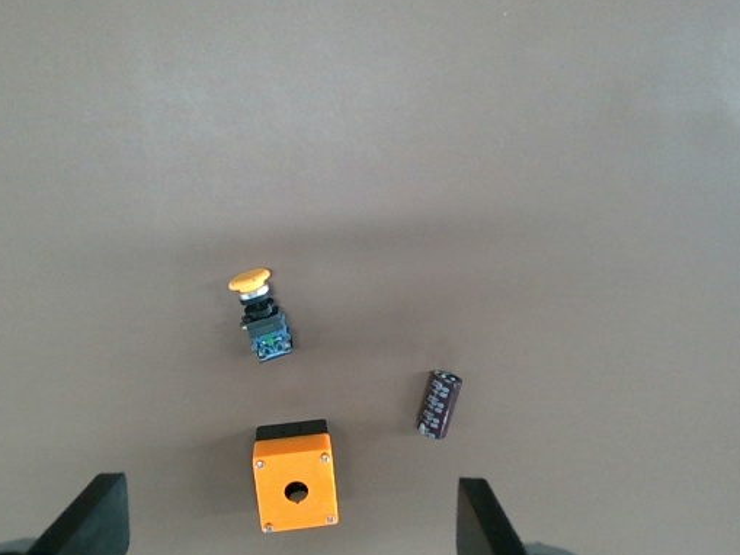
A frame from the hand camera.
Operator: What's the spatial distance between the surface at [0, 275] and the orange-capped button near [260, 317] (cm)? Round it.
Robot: 24 cm.
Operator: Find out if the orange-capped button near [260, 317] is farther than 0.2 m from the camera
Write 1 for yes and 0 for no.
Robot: 1
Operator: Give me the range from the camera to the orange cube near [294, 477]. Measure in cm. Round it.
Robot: 50 cm.
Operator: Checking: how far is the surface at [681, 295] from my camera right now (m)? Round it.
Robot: 0.59 m.
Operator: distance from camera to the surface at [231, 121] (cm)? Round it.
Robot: 49 cm.
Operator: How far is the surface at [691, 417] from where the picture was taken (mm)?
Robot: 621 mm.
